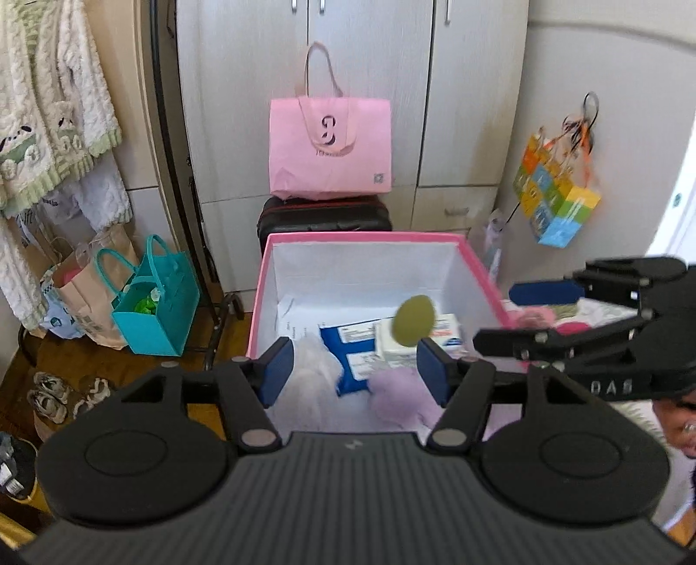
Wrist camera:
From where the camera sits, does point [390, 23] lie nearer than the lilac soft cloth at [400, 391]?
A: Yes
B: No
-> B
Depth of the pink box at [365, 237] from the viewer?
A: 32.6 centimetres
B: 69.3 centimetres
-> A
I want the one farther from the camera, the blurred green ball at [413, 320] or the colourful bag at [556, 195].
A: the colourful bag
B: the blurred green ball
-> A
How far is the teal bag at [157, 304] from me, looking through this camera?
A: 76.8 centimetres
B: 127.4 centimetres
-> A
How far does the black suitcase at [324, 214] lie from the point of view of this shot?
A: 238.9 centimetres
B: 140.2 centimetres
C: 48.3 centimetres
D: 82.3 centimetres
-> D
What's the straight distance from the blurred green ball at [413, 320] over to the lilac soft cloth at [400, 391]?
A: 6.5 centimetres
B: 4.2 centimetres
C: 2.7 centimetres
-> A
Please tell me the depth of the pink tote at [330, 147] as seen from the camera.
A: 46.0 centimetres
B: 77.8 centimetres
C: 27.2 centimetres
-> B
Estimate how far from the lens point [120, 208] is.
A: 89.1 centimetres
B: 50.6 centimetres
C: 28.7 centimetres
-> A
